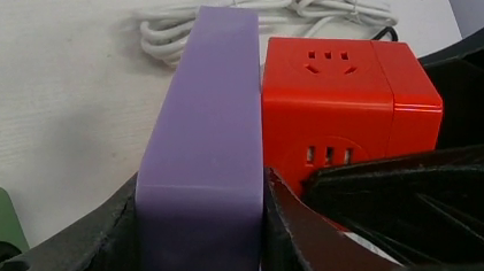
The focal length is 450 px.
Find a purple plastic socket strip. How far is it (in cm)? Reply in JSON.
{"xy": [201, 177], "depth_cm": 11.1}
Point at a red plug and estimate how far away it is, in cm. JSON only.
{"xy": [345, 102], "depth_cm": 14.5}
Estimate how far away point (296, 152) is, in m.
0.153
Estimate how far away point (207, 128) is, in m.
0.129
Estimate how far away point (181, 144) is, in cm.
12.2
